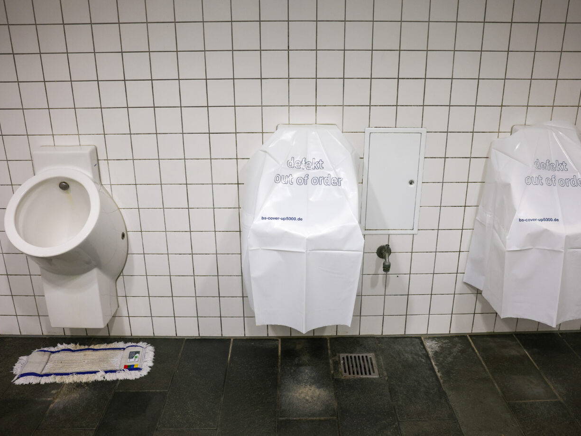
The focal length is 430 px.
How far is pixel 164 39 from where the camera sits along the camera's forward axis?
6.39ft

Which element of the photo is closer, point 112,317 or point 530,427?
point 530,427

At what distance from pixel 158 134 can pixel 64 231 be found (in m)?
0.65

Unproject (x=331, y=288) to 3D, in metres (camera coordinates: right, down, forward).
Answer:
(0.17, 0.28, 1.72)

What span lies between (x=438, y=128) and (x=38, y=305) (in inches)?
91.3

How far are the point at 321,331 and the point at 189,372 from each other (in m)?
0.73

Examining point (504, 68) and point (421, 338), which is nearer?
point (504, 68)

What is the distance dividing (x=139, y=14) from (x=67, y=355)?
1728 mm

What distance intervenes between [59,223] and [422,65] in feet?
6.15

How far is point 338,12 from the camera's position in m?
1.90

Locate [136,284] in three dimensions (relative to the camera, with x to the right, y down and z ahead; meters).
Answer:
(-0.83, 0.36, 2.32)

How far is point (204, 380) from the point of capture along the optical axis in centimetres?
208

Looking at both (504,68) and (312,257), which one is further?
(504,68)

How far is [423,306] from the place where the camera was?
235 centimetres

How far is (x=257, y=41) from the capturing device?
194cm

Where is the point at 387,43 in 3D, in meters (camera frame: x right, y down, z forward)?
(0.45, -0.80, 1.95)

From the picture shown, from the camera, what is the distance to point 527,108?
2.04 meters

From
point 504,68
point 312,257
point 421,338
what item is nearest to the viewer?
point 312,257

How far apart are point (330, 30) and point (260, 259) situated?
1.08 m

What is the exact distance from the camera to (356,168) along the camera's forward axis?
1822 millimetres

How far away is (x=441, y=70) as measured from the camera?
199 cm

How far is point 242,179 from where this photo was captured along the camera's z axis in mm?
2129

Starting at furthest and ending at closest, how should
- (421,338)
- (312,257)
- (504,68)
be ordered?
1. (421,338)
2. (504,68)
3. (312,257)
